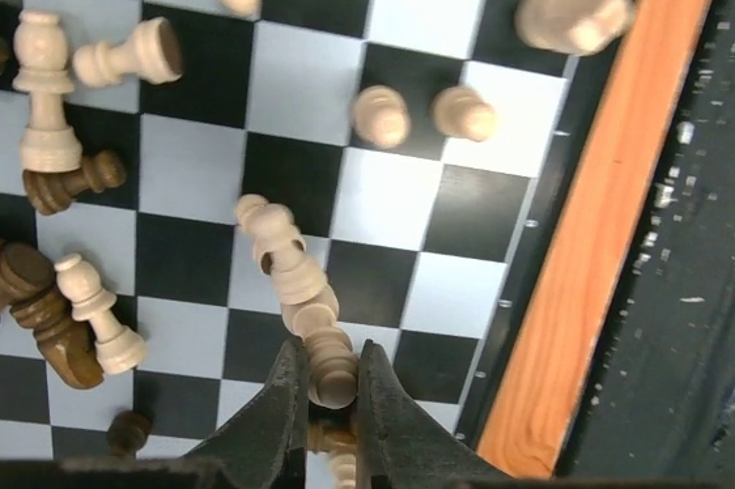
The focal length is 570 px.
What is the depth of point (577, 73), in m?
0.173
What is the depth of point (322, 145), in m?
0.179
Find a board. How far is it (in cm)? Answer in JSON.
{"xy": [415, 213], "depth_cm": 19.1}
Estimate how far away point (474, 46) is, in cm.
16.8
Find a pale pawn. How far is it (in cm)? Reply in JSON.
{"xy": [122, 345], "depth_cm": 19.2}
